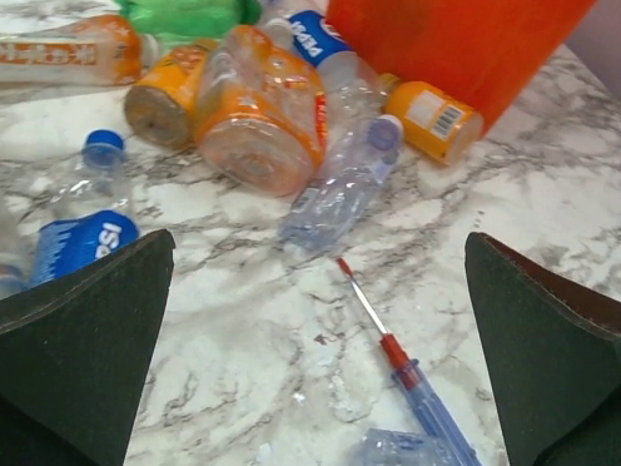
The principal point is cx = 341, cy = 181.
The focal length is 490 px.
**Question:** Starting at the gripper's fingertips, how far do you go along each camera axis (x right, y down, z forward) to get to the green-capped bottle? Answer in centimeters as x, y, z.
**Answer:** (-16.0, -19.8, 34.9)

